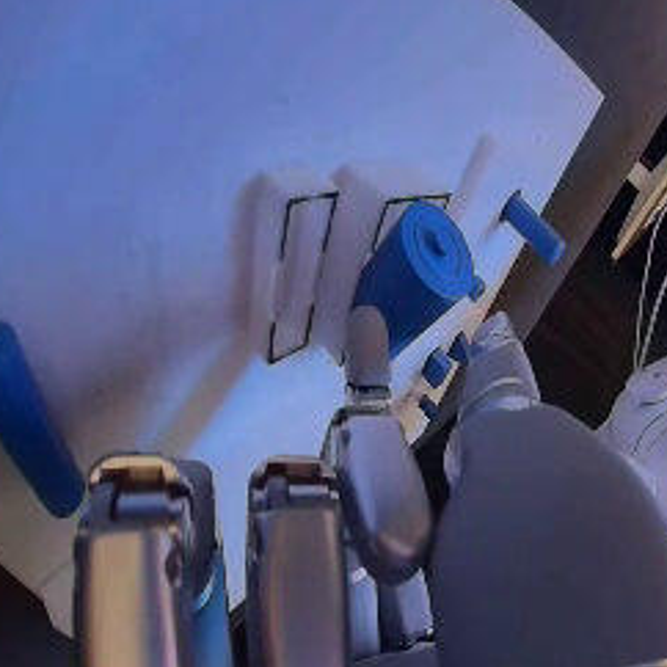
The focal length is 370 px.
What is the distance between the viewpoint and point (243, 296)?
131 mm

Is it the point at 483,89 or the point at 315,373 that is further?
the point at 315,373

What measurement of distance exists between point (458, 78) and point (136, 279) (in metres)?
0.130

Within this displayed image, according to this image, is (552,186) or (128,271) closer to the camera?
(128,271)

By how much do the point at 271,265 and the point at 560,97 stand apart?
205 mm

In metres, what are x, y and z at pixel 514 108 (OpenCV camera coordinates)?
(0.088, -0.101, 0.173)

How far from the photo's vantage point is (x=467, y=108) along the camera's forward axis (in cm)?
15.2

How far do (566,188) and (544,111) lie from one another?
15.9 cm

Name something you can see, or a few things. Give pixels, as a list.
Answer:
- blue peg (15,412)
- blue cylinder (420,274)

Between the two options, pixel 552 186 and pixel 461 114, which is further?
pixel 552 186

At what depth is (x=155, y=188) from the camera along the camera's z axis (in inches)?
3.56

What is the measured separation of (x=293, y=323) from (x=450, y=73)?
99mm

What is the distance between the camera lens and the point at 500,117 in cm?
16.9

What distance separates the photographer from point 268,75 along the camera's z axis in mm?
94

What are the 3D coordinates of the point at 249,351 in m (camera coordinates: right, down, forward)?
(-0.033, 0.005, 0.147)

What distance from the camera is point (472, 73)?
0.460ft

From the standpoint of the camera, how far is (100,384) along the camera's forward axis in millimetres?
104

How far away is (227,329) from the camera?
0.133 meters
